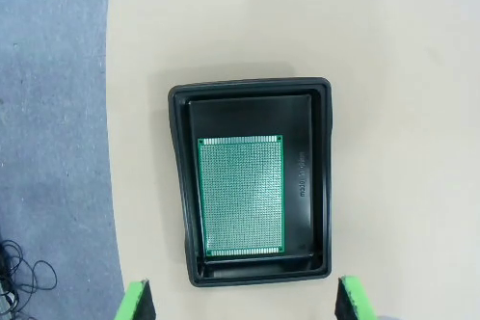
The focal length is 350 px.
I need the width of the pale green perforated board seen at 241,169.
Just about 3.1 inches.

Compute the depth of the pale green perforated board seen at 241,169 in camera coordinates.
Roughly 12.8 inches.

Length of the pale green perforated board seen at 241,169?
I'd say 4.6 inches.

